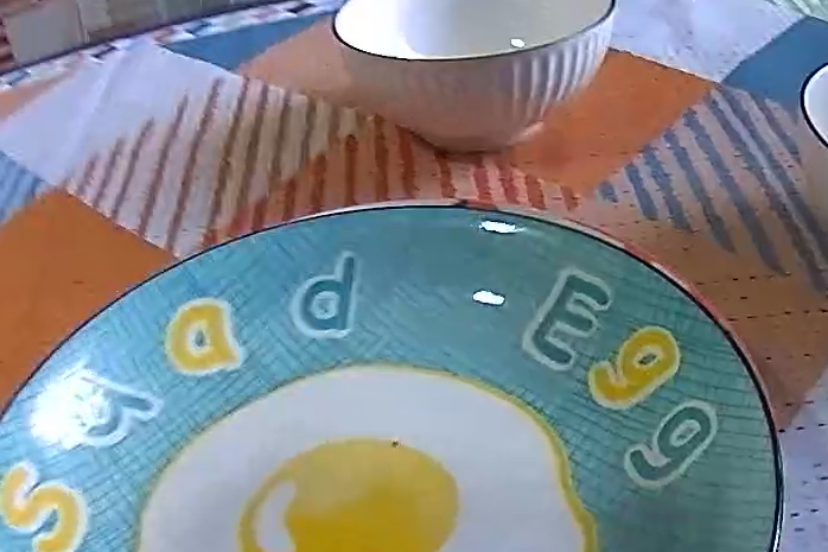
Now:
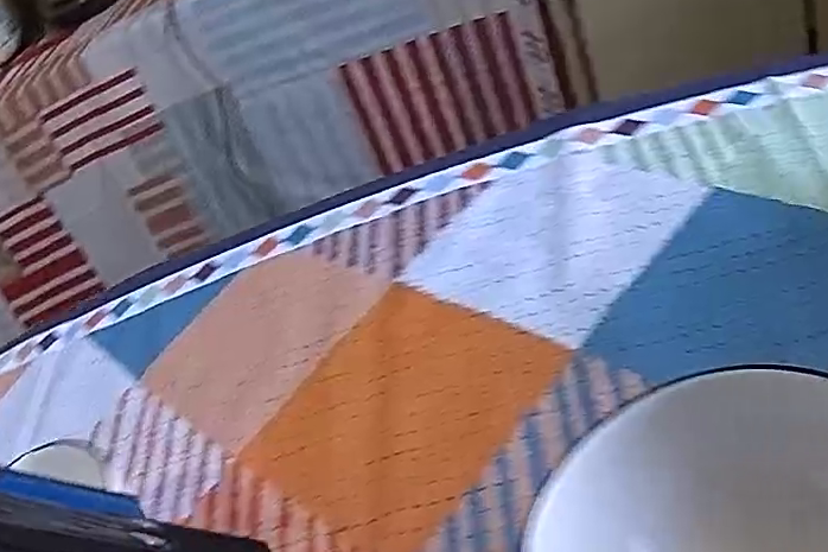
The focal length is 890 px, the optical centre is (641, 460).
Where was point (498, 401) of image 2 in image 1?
[653, 102]
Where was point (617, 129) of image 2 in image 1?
out of view
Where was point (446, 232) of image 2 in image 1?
hidden
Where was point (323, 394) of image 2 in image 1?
hidden
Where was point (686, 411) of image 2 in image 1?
out of view
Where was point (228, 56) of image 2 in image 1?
out of view
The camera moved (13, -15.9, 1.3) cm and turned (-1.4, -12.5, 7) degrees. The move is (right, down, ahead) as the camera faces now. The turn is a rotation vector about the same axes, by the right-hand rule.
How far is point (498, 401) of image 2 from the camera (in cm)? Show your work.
Same point in image 1: (653, 102)
Lens distortion: too large to triangulate
Depth ≈ 37.2 cm
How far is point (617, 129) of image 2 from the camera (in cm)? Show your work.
Same point in image 1: out of view, so can't triangulate
Depth ≈ 48.6 cm
